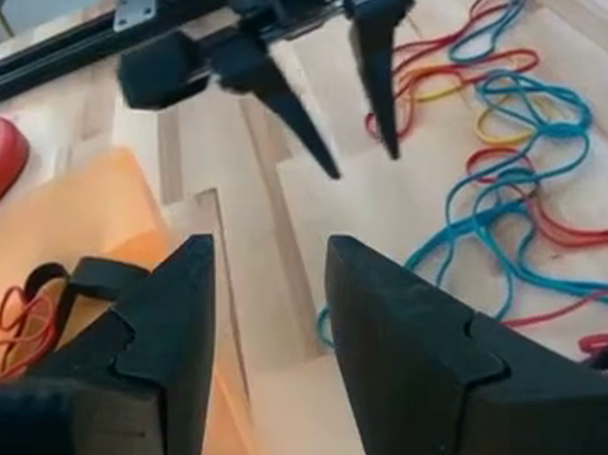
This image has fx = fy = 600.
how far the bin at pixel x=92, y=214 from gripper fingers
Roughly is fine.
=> Distance is 36 centimetres.
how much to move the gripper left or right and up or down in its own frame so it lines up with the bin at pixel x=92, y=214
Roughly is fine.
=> Move the gripper 10 centimetres left and 14 centimetres down.
